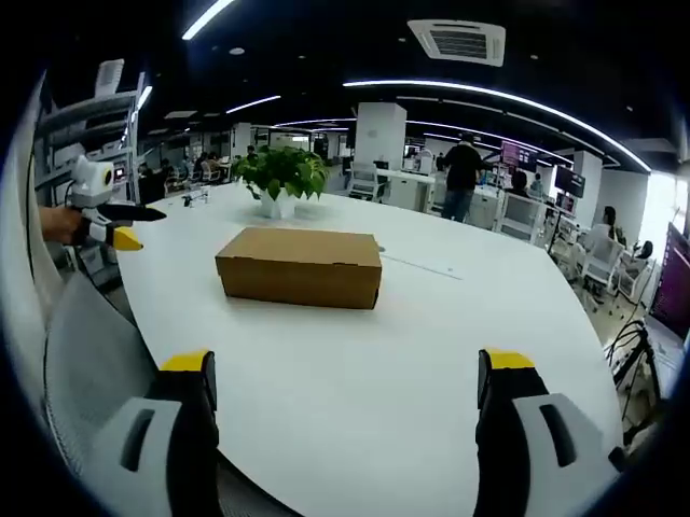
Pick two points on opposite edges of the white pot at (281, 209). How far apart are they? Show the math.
Real size ≈ 13.6 cm
Edge pixels: (262, 205), (296, 201)
Size in pixels = √((296 − 262)² + (205 − 201)²) = 34 px
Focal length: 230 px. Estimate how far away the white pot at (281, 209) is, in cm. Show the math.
Distance = focal length × real size ÷ size in pixels = 230 × 13.6 ÷ 34 = 92.0 cm
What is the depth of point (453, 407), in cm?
21.9
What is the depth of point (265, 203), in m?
0.855
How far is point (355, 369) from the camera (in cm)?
28.2
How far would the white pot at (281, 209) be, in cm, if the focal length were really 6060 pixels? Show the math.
Distance = focal length × real size ÷ size in pixels = 6060 × 13.6 ÷ 34 = 2424.0 cm
